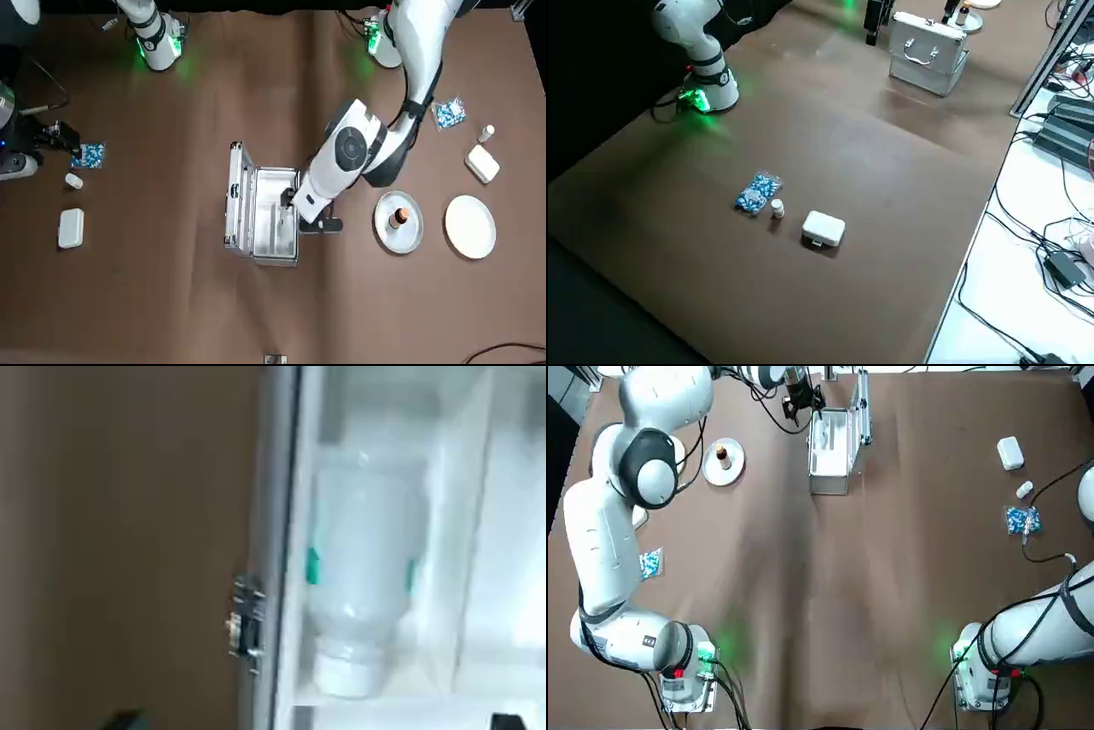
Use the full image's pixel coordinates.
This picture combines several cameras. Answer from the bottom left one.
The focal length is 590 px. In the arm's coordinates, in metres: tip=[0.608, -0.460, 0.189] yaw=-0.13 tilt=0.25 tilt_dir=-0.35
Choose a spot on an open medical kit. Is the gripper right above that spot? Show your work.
Open medical kit: pixel (449, 600)
Where the gripper would land: (290, 634)
Offset right in the image ≈ 0.072 m
Offset up in the image ≈ 0.002 m
Image right, in the arm's axes = (cos(yaw), sin(yaw)) = (cos(-0.13), sin(-0.13)) = (0.992, -0.130)
Image up, in the arm's axes = (-sin(yaw), cos(yaw)) = (0.130, 0.992)
Move = offset right × image right + offset up × image up = 0.072 × (0.992, -0.130) + 0.002 × (0.130, 0.992) = (0.072, -0.007) m
New position = tip + move = (0.608, -0.460) + (0.072, -0.007) = (0.680, -0.467) m
Distance to move = √(0.072² + (-0.007)²) = 0.072 m
Lined up (within 0.02 m)? 0.072 ≥ 0.02, so no
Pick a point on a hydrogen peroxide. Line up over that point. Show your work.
Hydrogen peroxide: pixel (369, 571)
Where the gripper would land: (290, 634)
Offset right in the image ≈ 0.030 m
Offset up in the image ≈ 0.024 m
Image right, in the arm's axes = (cos(yaw), sin(yaw)) = (cos(-0.13), sin(-0.13)) = (0.992, -0.130)
Image up, in the arm's axes = (-sin(yaw), cos(yaw)) = (0.130, 0.992)
Move = offset right × image right + offset up × image up = 0.030 × (0.992, -0.130) + 0.024 × (0.130, 0.992) = (0.033, 0.020) m
New position = tip + move = (0.608, -0.460) + (0.033, 0.020) = (0.641, -0.440) m
Distance to move = √(0.033² + 0.020²) = 0.039 m
Already lined up (within 0.02 m)? 0.039 ≥ 0.02, so no
